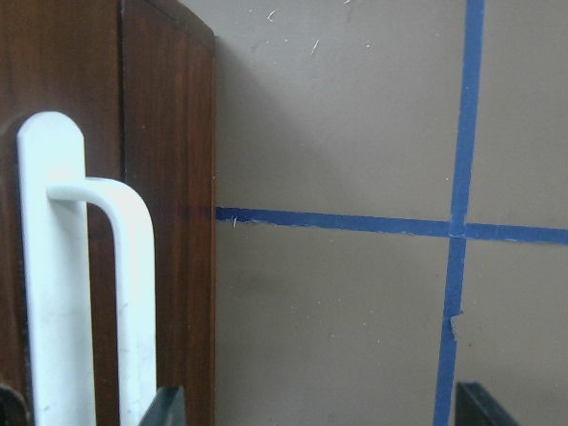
Input: What is the lateral distance, with direction, from the gripper tips to the smooth white bar handle @ column 56, row 187? Report lengths in m.
Output: My estimate is 0.086 meters left.
Input: quick one: wrist camera frame, up or down for the fingers to point at the smooth white bar handle @ column 56, row 187
Output: Move the hand up.
